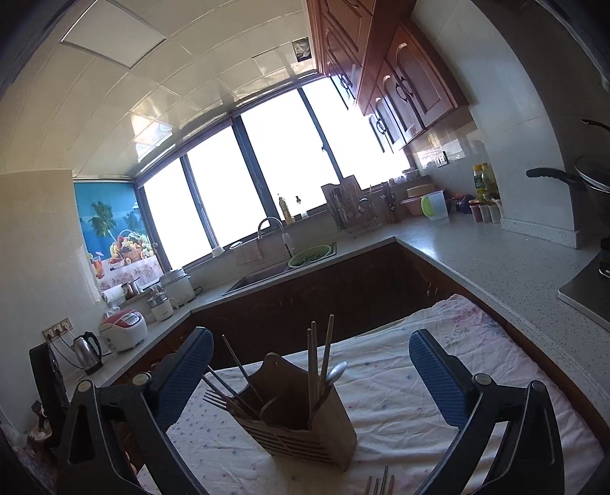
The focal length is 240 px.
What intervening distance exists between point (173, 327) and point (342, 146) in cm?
189.6

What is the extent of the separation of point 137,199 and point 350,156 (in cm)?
225.8

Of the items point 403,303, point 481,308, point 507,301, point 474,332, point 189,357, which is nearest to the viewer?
point 189,357

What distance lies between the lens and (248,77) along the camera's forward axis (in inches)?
54.39

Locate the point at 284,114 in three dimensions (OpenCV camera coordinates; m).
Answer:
(-0.228, -1.321, 1.808)

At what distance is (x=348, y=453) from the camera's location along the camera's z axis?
0.804ft

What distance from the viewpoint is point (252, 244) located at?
1.879 meters

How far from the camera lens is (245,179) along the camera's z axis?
198.3 centimetres

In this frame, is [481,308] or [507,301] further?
[481,308]

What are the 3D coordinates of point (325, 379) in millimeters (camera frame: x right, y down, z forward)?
(18, 132, 241)

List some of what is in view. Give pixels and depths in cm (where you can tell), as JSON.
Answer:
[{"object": "spoon", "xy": [336, 371], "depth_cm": 24.3}, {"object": "holder", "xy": [305, 427]}]

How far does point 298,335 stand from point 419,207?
1162 mm

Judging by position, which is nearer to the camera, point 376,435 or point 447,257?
point 376,435

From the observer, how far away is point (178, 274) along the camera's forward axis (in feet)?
5.794

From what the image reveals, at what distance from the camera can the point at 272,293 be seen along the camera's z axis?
4.525ft

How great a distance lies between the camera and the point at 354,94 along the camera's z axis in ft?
3.907

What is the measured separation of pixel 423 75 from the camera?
1.988 feet

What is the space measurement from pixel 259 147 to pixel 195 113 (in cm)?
69.9
